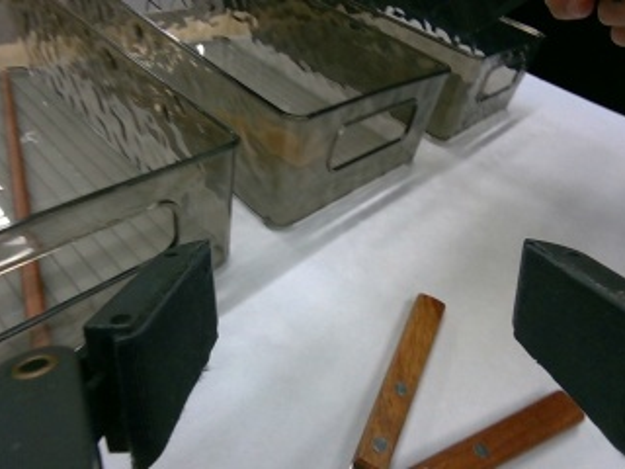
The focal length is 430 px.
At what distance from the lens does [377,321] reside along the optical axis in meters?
0.218

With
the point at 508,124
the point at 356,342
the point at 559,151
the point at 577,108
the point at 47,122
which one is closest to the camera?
the point at 356,342

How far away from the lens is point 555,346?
3.30 inches

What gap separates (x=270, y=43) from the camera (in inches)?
16.29

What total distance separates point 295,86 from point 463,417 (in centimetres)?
31.2

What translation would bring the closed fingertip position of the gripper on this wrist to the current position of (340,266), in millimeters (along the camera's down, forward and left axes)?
(11, 129, -2)

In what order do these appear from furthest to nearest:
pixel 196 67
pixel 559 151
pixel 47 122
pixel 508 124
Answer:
pixel 508 124 > pixel 559 151 > pixel 47 122 > pixel 196 67

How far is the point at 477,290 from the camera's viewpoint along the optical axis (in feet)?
0.807

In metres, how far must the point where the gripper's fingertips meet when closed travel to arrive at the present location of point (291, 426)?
0.096

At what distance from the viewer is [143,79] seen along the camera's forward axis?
0.219m

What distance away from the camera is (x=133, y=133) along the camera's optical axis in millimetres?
253

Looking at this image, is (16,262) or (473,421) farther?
(473,421)

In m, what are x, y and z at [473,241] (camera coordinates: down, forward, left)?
(0.005, 0.278, -0.108)

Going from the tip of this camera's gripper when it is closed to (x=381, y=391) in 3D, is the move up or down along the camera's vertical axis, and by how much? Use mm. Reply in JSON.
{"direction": "down", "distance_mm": 60}

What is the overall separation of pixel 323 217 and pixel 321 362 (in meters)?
0.101

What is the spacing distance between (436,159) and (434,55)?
0.267 ft

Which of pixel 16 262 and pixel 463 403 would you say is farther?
pixel 463 403

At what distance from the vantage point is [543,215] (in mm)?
313

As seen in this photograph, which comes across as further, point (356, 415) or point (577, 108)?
point (577, 108)

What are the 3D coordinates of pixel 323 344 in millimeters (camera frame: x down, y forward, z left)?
(53, 203, -5)

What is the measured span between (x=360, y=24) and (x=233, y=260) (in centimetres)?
21.4

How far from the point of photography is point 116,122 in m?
0.263

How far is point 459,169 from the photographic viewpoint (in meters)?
0.341

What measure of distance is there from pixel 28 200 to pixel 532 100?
495mm

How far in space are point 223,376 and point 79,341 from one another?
0.061 meters

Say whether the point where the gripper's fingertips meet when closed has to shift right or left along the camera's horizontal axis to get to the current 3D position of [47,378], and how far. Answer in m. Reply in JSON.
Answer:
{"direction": "left", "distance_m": 0.052}

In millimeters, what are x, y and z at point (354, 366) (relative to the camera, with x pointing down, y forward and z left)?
(62, 197, -20)
